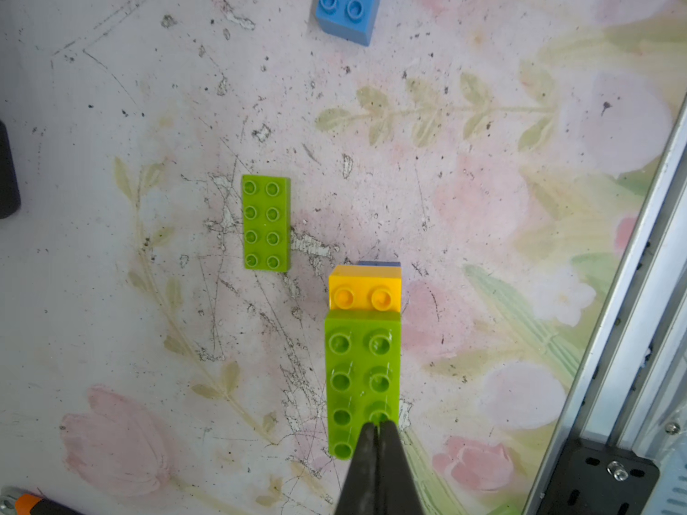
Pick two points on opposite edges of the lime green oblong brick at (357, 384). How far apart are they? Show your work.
True size ≈ 2.9 cm
Endpoints: (326, 384), (399, 384)
Apparent size = 399 − 326 = 73 px
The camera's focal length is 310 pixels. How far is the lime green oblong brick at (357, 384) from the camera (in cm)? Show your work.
Distance from the camera = focal length × true size ÷ apparent size = 310 × 2.9 ÷ 73 = 12.3 cm
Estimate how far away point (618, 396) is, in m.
0.24
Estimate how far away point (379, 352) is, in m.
0.12
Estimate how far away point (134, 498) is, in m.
0.30
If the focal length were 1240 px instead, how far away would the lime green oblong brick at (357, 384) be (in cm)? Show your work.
Distance from the camera = focal length × true size ÷ apparent size = 1240 × 2.9 ÷ 73 = 49.3 cm
